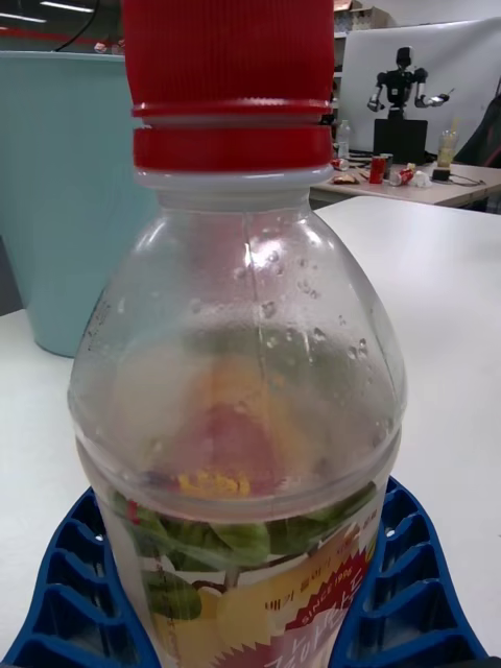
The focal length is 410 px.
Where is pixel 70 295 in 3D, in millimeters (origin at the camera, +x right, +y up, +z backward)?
(-142, 32, -326)

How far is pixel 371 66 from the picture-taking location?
5464 mm

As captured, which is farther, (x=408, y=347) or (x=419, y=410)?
(x=408, y=347)

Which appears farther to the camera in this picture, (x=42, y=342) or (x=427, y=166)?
(x=427, y=166)

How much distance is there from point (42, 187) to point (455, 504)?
0.330 m

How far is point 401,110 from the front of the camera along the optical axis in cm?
473.8

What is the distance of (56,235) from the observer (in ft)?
0.984

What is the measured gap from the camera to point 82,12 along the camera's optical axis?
6.139m

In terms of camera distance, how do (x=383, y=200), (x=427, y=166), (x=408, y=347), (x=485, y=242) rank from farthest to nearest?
(x=427, y=166), (x=383, y=200), (x=485, y=242), (x=408, y=347)

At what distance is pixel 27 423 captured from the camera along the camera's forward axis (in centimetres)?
28.5

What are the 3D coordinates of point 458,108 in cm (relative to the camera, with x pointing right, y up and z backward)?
(258.2, 280.3, -498.1)

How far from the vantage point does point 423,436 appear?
10.87 inches

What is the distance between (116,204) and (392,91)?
213.44 inches

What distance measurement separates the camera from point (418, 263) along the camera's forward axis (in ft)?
1.890

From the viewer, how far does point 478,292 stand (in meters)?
0.489

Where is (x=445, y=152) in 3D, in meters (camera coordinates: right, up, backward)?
(1.023, 0.954, -2.114)

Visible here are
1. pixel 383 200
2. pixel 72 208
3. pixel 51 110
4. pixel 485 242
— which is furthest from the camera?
pixel 383 200

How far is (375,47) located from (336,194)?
515.0 centimetres

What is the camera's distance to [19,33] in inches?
226.92

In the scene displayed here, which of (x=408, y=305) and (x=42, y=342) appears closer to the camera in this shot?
(x=42, y=342)

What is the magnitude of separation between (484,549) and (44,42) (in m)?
7.917

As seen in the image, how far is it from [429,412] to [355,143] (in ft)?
21.619

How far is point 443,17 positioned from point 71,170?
731.5 cm
